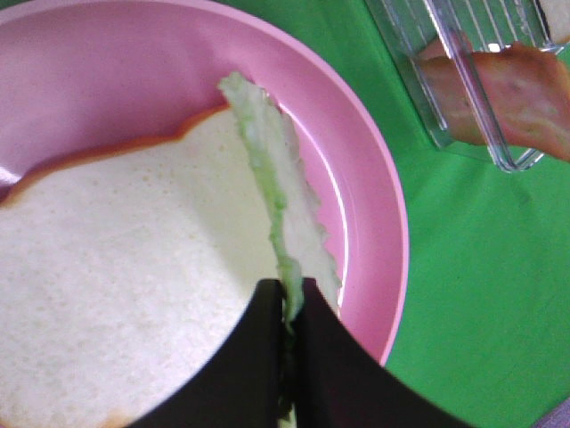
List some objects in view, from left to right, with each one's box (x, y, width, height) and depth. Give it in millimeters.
1. pink plate: [0, 0, 408, 364]; 151 mm
2. white bread slice: [0, 110, 277, 318]; 153 mm
3. clear plastic container: [366, 0, 197, 172]; 216 mm
4. bacon slice: [421, 42, 149, 120]; 153 mm

